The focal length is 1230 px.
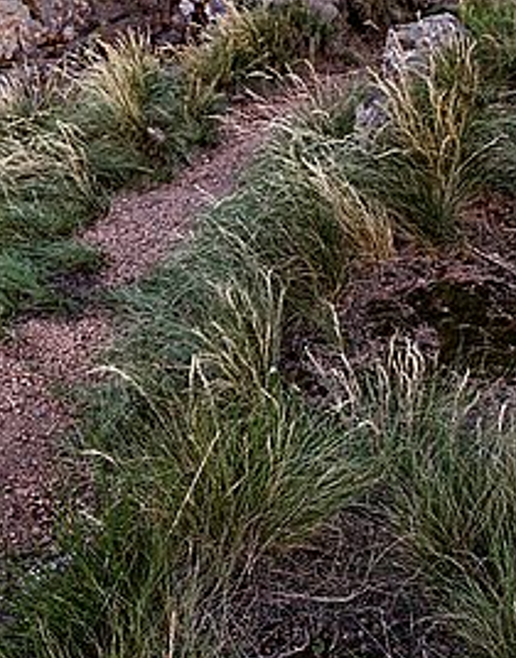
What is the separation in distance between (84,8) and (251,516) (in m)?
6.13

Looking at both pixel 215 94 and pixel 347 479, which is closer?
pixel 347 479

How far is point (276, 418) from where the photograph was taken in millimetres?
3059

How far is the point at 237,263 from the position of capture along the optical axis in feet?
13.9

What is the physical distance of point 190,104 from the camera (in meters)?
6.40

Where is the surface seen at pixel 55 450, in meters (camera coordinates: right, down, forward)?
(-0.59, 0.35, 3.59)

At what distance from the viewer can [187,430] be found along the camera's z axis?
10.1 feet

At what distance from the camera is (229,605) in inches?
99.1

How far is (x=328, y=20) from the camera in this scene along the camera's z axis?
7.25 meters

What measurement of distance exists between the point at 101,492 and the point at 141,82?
13.2 feet

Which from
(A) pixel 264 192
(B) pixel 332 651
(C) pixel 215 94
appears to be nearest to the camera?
(B) pixel 332 651

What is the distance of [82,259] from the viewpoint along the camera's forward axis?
194 inches

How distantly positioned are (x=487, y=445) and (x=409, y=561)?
416mm

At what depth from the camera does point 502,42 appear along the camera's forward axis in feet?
17.5

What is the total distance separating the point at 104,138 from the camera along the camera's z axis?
6247 millimetres

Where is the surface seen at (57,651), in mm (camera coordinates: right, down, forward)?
(-364, 584, 2299)

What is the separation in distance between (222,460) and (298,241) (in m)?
1.57

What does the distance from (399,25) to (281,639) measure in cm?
531

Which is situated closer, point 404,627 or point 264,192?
point 404,627

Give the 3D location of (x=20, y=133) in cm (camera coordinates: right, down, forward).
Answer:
(-134, -110, 687)

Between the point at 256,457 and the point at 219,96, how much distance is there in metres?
3.91

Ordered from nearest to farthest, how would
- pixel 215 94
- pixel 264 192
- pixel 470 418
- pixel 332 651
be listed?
pixel 332 651
pixel 470 418
pixel 264 192
pixel 215 94
